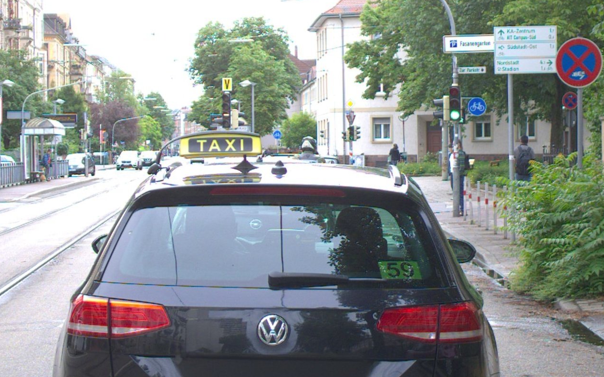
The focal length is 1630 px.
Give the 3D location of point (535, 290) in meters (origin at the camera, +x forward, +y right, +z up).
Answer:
(18.39, 2.62, -1.14)

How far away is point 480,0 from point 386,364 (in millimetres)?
52025

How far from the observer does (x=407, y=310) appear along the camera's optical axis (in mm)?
5863

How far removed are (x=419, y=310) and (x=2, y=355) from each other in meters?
6.87

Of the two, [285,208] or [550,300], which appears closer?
[285,208]

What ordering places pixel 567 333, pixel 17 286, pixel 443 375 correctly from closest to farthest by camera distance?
pixel 443 375 < pixel 567 333 < pixel 17 286

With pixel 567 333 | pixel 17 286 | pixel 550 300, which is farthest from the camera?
pixel 17 286

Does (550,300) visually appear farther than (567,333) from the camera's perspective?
Yes

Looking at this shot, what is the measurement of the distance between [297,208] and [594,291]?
37.2 feet

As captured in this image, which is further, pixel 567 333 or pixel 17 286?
pixel 17 286

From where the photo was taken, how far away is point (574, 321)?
52.2 ft

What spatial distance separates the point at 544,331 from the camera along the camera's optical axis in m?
14.9

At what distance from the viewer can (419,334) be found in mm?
5807

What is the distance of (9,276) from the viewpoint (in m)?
19.9

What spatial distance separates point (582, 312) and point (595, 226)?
1.33 m

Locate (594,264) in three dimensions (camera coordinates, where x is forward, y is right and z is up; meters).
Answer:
(17.24, 3.08, -0.79)

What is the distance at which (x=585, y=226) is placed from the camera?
17.9 meters

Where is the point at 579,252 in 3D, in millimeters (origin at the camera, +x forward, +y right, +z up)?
(17980, 3051, -703)

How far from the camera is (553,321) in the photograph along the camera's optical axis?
619 inches

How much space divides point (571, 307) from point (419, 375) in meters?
11.3

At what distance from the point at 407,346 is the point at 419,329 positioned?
3.4 inches

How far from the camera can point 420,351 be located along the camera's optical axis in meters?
5.79

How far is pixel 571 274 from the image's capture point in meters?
17.6
